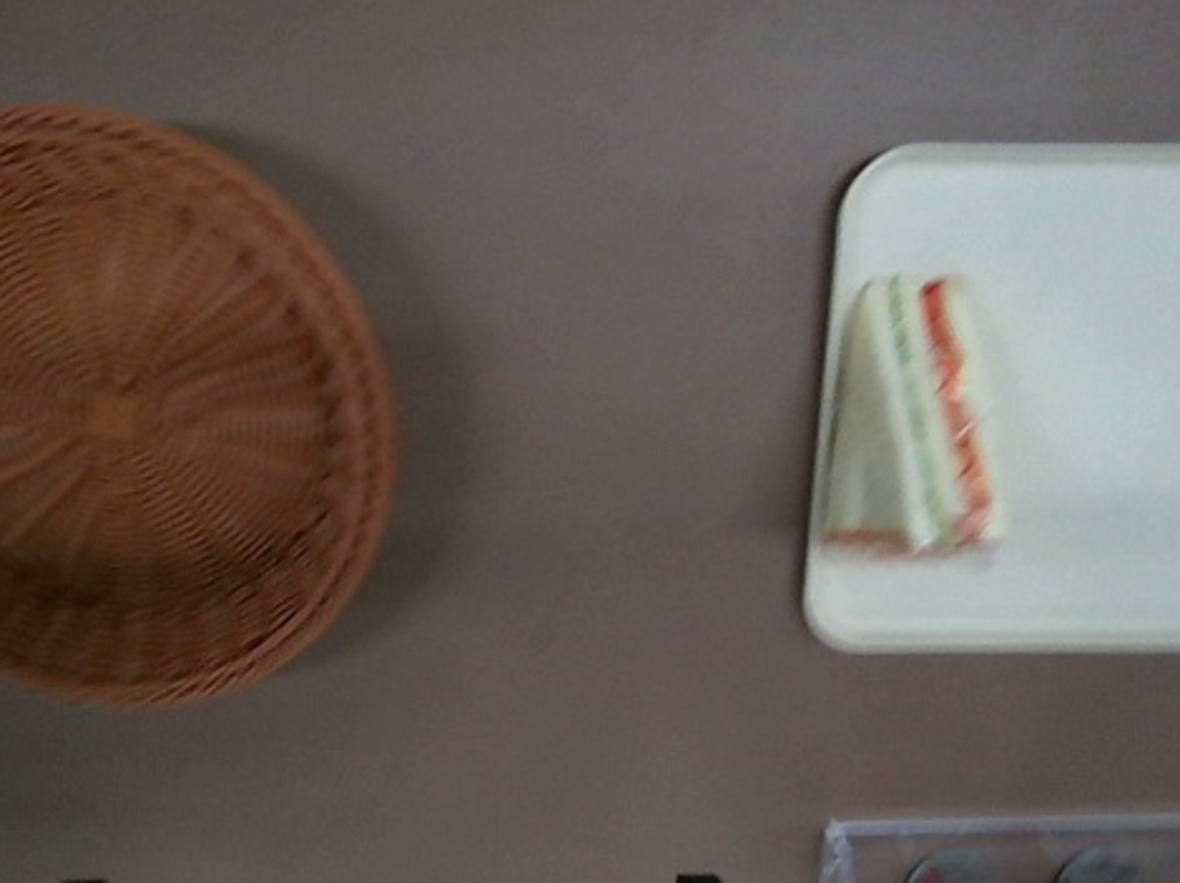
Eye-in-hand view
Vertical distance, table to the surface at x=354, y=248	0.0 cm
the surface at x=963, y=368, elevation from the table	4.0 cm
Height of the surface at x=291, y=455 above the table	1.6 cm
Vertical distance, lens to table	50.7 cm
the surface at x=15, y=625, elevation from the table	3.5 cm
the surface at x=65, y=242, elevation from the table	1.5 cm
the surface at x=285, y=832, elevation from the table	0.0 cm
